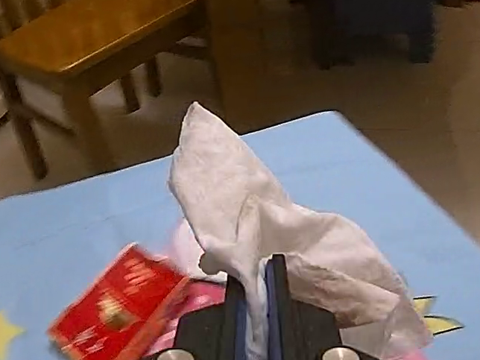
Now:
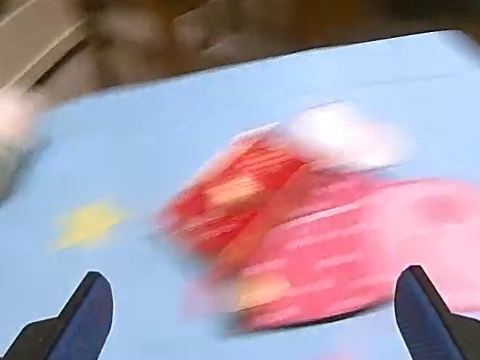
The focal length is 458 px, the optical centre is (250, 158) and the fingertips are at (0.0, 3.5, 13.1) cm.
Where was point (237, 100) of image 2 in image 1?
[127, 205]
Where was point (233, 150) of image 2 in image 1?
[119, 262]
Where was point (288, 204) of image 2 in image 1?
[169, 315]
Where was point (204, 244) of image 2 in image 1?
[93, 357]
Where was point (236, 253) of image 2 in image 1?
out of view
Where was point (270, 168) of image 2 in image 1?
[150, 281]
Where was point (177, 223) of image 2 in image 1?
[71, 336]
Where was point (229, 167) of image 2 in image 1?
[115, 281]
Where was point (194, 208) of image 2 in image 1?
[85, 321]
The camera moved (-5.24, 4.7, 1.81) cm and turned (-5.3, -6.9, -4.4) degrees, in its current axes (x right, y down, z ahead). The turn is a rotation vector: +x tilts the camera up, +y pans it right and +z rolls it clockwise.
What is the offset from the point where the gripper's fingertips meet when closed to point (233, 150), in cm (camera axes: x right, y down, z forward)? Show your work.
In image 1: (119, 262)
Lens distortion: too large to triangulate
Depth by eye ~ 31.7 cm
Right of the camera = (x - centre x) * depth / focal length = (233 - 250) * 31.7 / 458 = -1.2 cm
Down from the camera = (y - centre y) * depth / focal length = (150 - 158) * 31.7 / 458 = -0.6 cm
Offset = (right, down, depth) - fingertips = (-1.2, -0.6, 31.7) - (0.0, 3.5, 13.1) = (-1.2, -4.1, 18.6) cm
Between the fingers? no
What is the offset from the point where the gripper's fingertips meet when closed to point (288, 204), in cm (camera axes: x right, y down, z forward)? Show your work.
In image 1: (169, 315)
Lens distortion: too large to triangulate
Depth by eye ~ 28.4 cm
Right of the camera = (x - centre x) * depth / focal length = (288 - 250) * 28.4 / 458 = 2.4 cm
Down from the camera = (y - centre y) * depth / focal length = (204 - 158) * 28.4 / 458 = 2.9 cm
Offset = (right, down, depth) - fingertips = (2.4, 2.9, 28.4) - (0.0, 3.5, 13.1) = (2.4, -0.6, 15.3) cm
Between the fingers? no
